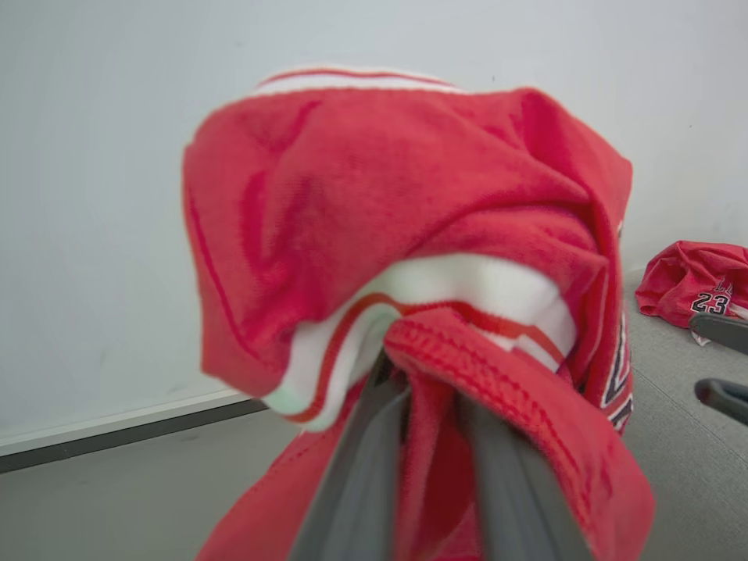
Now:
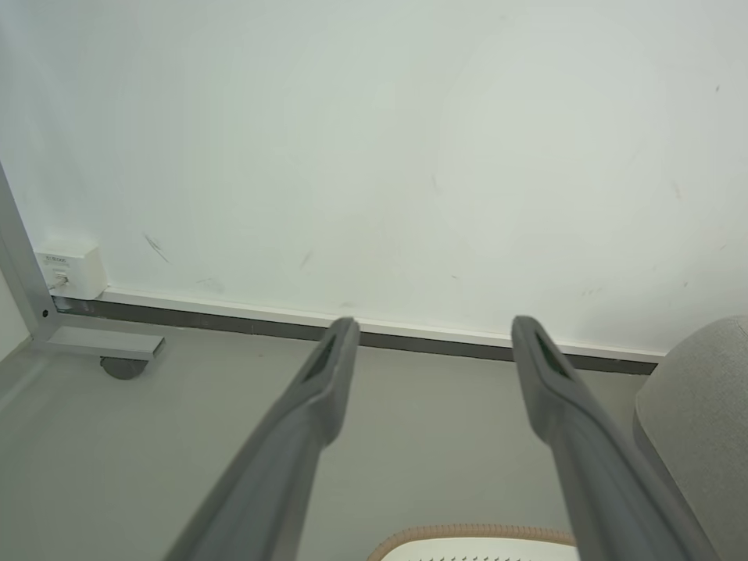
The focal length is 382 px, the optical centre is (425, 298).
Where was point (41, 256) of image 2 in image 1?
out of view
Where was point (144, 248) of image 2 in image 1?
out of view
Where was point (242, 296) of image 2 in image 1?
[34, 423]
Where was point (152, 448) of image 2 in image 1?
out of view
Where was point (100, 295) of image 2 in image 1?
out of view
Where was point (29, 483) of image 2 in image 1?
out of view
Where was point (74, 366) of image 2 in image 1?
out of view
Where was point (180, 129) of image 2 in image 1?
out of view
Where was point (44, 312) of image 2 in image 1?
out of view
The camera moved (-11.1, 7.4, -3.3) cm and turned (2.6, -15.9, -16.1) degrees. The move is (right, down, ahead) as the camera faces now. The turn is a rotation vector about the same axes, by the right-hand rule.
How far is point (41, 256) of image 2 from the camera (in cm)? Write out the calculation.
Match in image 1: out of view, so can't triangulate
Depth ≈ 61.0 cm
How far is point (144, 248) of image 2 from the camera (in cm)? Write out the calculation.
Match in image 1: out of view, so can't triangulate
Depth ≈ 66.9 cm
